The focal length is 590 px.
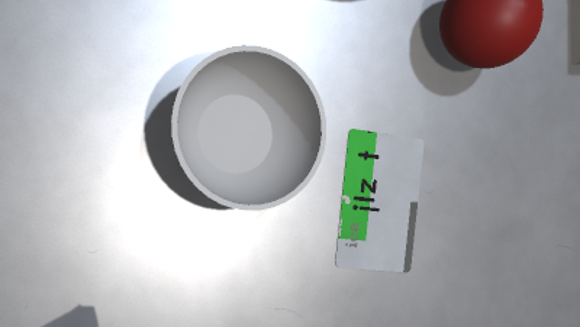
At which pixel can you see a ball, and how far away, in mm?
(490,18), 359 mm

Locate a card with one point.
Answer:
[379,201]

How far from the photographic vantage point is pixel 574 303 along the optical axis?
0.442 m

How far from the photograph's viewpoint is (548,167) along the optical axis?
17.22 inches

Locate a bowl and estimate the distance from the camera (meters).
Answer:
(248, 128), 0.347 meters

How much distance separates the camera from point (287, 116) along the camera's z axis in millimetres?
349

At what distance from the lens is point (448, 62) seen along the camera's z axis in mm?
408

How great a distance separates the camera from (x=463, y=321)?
1.326ft

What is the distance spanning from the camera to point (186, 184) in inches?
13.15
